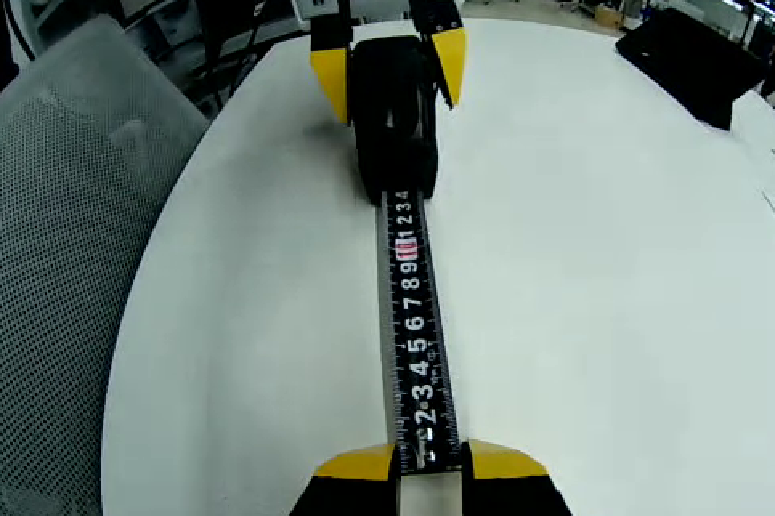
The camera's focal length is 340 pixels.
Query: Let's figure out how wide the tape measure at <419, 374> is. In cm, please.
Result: 2.3cm
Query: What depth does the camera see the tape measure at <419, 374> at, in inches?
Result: 5.2in
